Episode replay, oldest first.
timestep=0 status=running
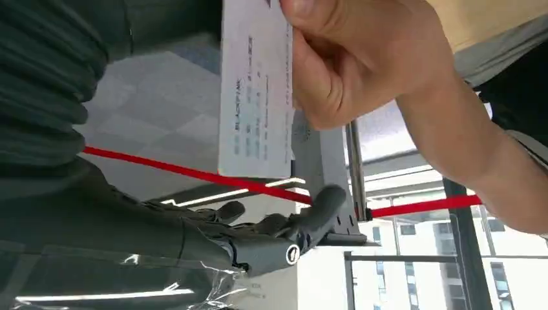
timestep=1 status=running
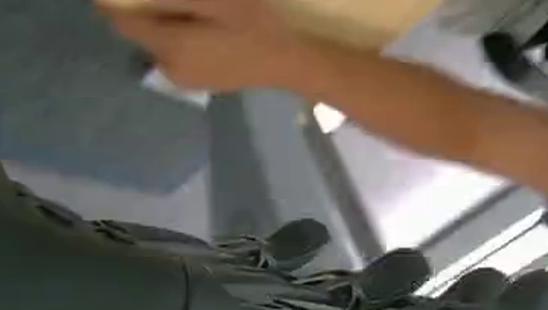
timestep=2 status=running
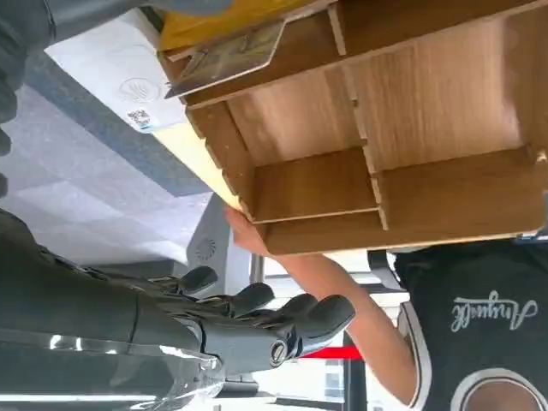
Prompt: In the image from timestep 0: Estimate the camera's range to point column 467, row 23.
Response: 0.39 m.

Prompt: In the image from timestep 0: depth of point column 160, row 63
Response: 1.66 m.

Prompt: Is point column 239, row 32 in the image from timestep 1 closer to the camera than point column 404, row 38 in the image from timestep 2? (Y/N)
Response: N.

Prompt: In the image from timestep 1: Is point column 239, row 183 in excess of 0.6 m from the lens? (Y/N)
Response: Y.

